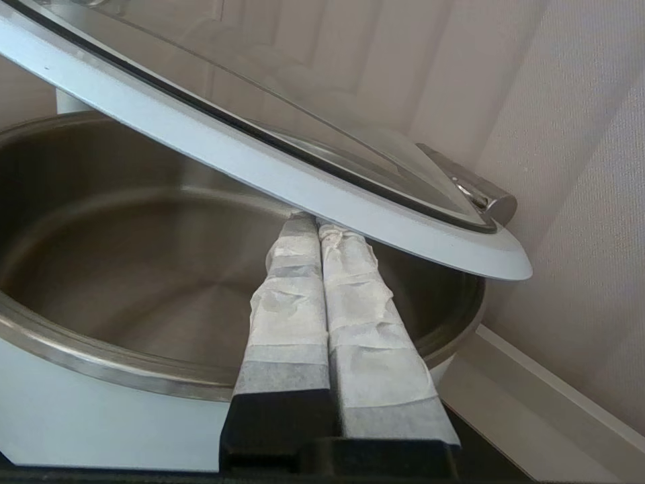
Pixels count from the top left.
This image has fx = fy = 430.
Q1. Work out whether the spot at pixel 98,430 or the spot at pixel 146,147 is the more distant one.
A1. The spot at pixel 146,147.

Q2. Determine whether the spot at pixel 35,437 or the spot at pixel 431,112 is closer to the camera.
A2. The spot at pixel 35,437.

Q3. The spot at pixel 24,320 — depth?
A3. About 140mm.

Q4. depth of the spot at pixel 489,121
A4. About 372mm.

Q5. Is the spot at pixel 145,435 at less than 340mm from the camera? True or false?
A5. True.

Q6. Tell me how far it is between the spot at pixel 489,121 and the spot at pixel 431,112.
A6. About 58mm.

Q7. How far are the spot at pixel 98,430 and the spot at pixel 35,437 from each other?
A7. About 39mm.

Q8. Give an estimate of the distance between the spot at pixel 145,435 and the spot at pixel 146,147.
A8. About 286mm.

